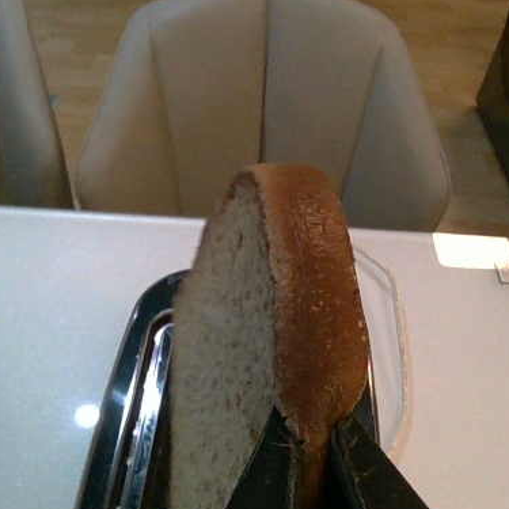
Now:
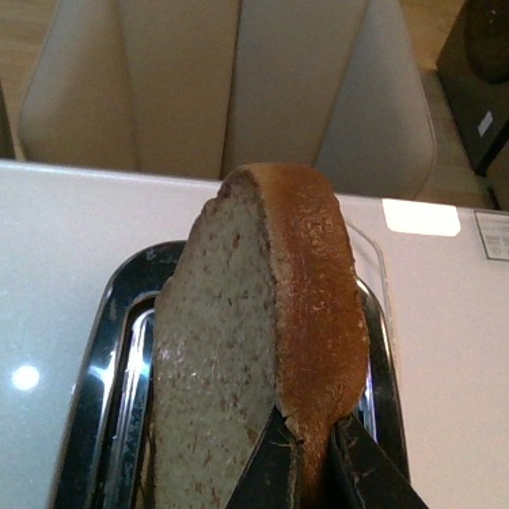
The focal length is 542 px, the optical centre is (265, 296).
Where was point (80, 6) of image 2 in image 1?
[126, 77]
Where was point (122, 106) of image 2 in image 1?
[164, 159]
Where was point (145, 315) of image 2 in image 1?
[164, 328]
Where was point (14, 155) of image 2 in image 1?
[72, 206]
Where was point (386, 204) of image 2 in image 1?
[402, 235]
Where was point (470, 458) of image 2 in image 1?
[478, 467]
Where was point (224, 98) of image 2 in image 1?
[255, 147]
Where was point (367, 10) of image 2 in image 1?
[379, 62]
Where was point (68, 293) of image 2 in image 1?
[114, 321]
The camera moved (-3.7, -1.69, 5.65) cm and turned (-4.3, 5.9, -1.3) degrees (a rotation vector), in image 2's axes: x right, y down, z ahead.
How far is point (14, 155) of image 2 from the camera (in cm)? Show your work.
Same point in image 1: (72, 206)
Lens distortion: small
With the camera's turn undone = (72, 206) rotated by (4.3, -5.9, 1.3) degrees = (5, 153)
Disparity in x = 5 - 14 = -9 px, too small to triangulate
Estimated depth: about 65.8 cm
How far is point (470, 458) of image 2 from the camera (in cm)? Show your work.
Same point in image 1: (478, 467)
Lens distortion: small
With the camera's turn undone = (478, 467) rotated by (4.3, -5.9, 1.3) degrees = (409, 422)
Disparity in x = 409 - 470 = -61 px
Pixels from centre = 409 - 265 = 144 px
Depth = (focal length * move right - pixels from centre * move ahead) / disparity = (542 * (-3.7) - 144 * 5.65) / (-61) = (-2005.4 - 813.6) / (-61) = -2819 / (-61) = 46.2 cm
